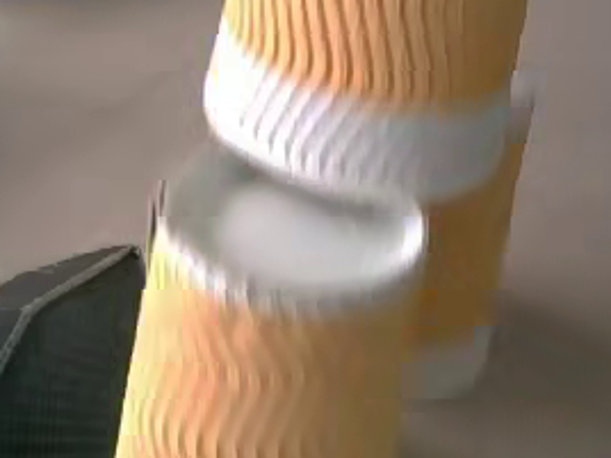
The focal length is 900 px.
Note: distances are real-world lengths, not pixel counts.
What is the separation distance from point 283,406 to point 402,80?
0.230 feet

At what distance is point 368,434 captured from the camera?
0.633ft

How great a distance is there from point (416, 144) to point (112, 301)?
0.365 ft

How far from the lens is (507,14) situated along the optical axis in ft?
0.624

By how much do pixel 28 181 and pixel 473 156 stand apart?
19.3 cm

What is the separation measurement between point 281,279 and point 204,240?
0.019m

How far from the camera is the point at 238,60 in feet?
0.636

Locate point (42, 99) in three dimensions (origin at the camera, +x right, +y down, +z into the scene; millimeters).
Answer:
(-110, -55, 386)

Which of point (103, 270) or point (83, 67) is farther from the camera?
point (83, 67)

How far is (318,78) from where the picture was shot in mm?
185

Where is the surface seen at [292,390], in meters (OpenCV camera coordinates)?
(-0.002, 0.032, 0.180)

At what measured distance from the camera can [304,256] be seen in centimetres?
18.3

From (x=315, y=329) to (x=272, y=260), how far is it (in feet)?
0.055

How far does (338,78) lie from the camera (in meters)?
0.184

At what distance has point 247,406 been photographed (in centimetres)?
18.3

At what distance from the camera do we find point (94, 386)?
0.279 ft

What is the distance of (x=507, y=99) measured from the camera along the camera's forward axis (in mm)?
207

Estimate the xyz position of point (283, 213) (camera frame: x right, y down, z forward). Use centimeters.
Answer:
(-0.4, -0.4, 19.5)

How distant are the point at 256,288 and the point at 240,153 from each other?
0.132 ft
